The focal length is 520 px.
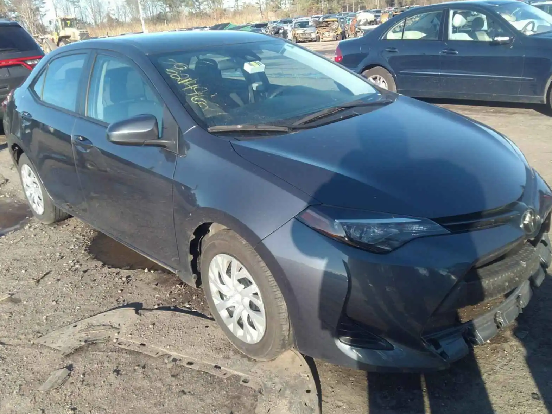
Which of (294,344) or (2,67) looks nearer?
(294,344)

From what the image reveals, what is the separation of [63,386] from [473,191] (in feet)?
7.72

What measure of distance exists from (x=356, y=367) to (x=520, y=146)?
4805mm

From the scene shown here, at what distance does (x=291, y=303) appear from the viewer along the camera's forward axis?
97.1 inches

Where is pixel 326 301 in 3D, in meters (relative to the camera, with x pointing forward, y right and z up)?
(2.33, 0.23, -0.43)

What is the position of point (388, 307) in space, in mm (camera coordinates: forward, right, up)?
(2245, 489, -437)

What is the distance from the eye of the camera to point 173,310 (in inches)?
135

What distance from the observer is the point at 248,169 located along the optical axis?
8.75ft

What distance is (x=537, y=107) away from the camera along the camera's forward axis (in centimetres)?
819

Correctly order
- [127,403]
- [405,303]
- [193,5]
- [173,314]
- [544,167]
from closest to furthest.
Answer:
[405,303] → [127,403] → [173,314] → [544,167] → [193,5]

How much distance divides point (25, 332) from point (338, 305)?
85.1 inches

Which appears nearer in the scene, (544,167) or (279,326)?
(279,326)

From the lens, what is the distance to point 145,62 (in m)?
3.36

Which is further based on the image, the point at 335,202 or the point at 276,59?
the point at 276,59

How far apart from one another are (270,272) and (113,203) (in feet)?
5.21

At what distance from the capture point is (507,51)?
738cm

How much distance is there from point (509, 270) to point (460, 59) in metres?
6.20

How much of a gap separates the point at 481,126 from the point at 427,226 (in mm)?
1498

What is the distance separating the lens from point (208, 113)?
3092 mm

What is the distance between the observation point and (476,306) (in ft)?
8.08

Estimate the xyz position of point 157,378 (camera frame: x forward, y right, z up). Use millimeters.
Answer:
(2797, -637, -919)

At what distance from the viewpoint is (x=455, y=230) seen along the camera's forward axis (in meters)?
2.32

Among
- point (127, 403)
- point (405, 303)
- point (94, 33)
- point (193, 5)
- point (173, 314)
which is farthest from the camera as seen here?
point (193, 5)
